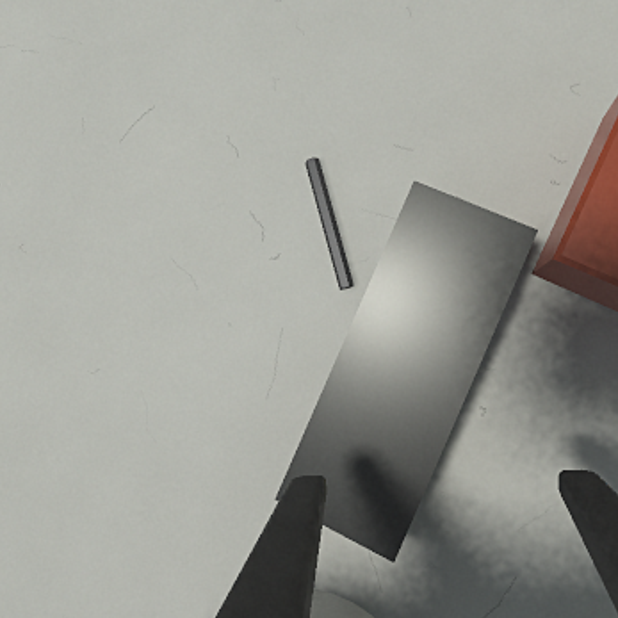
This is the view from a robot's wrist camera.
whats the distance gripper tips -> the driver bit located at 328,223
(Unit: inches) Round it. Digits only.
3
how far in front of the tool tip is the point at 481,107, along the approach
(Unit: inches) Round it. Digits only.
3
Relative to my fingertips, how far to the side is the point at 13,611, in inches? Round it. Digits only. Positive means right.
-5
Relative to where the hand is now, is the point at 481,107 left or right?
right
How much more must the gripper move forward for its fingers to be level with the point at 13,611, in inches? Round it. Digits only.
2
